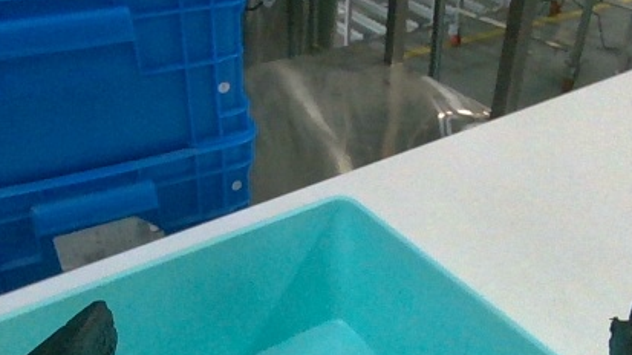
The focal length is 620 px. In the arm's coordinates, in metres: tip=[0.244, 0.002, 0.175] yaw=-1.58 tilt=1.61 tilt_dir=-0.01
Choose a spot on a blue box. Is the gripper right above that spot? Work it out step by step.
Blue box: at (488, 315)
Spot straight below the gripper: below the image
Gap right in the image ≈ 0.077 m
Gap up in the image ≈ 0.164 m
Image right, in the arm's axes = (cos(yaw), sin(yaw)) = (cos(-1.58), sin(-1.58)) = (-0.009, -1.000)
Image up, in the arm's axes = (-sin(yaw), cos(yaw)) = (1.000, -0.009)
Move = gap right × image right + gap up × image up = 0.077 × (-0.009, -1.000) + 0.164 × (1.000, -0.009) = (0.163, -0.078) m
New position = tip + move = (0.244, 0.002) + (0.163, -0.078) = (0.407, -0.076) m
Length of the move = √(0.163² + (-0.078)²) = 0.181 m
Lined up (within 0.02 m)? 0.181 ≥ 0.02, so no
